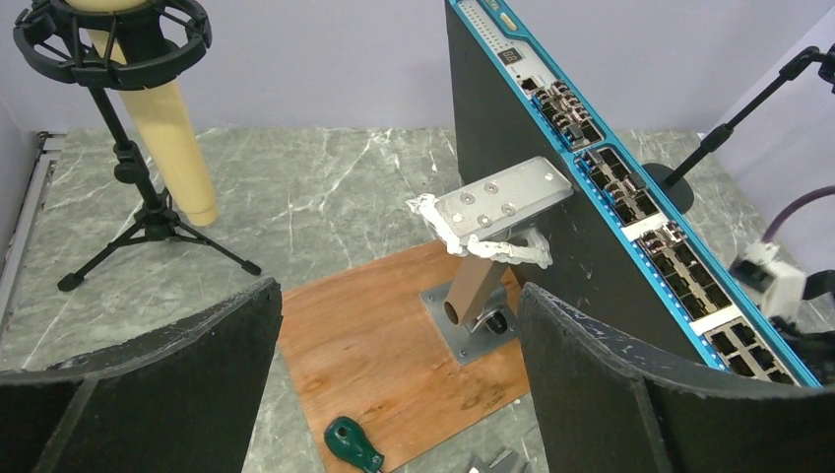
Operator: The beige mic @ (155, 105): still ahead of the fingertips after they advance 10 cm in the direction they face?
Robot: yes
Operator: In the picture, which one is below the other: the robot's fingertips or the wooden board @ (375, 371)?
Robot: the wooden board @ (375, 371)
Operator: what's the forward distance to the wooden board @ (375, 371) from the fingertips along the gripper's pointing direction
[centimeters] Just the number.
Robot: 9.8
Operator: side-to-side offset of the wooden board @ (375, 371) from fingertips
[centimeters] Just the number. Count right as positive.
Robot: -3.9
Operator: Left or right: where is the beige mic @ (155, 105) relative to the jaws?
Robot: left
